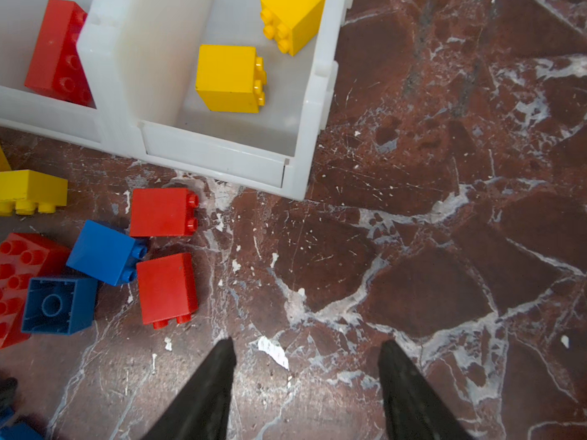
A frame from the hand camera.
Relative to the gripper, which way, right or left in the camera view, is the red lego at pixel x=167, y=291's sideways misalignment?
Left
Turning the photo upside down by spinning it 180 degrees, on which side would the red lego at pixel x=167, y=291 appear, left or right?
Right
